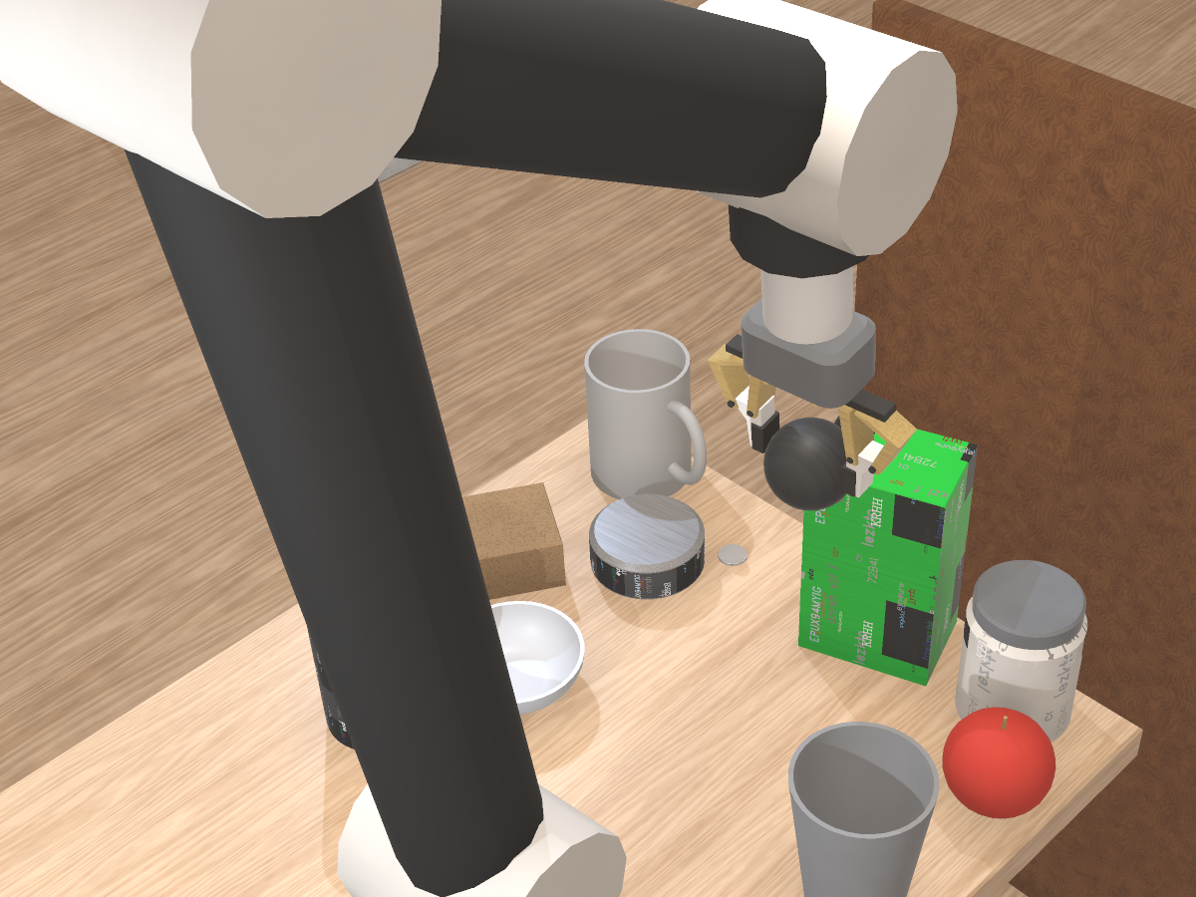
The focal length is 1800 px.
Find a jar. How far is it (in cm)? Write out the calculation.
Position in the image: (1023, 644)
Edge pixels: (1010, 708), (1037, 562)
Size in pixels = √((1037 − 1010)² + (708 − 562)²) = 148 px
Physical size ≈ 9.5 cm
Depth = focal length × physical size ÷ size in pixels = 1800 × 9.5 ÷ 148 = 115.5 cm
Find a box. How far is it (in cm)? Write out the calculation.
Position in the image: (890, 561)
Edge pixels: (802, 543), (963, 562)
Size in pixels = √((963 − 802)² + (562 − 543)²) = 162 px
Physical size ≈ 11.0 cm
Depth = focal length × physical size ÷ size in pixels = 1800 × 11.0 ÷ 162 = 122.2 cm
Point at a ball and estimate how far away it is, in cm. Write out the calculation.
Position in the image: (806, 463)
Edge pixels: (803, 418), (806, 509)
Size in pixels = √((806 − 803)² + (509 − 418)²) = 91 px
Physical size ≈ 5.5 cm
Depth = focal length × physical size ÷ size in pixels = 1800 × 5.5 ÷ 91 = 108.8 cm
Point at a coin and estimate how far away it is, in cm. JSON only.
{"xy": [733, 554], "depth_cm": 134.1}
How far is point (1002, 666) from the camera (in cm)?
113.9
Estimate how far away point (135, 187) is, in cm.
321.3
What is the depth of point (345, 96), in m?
0.582
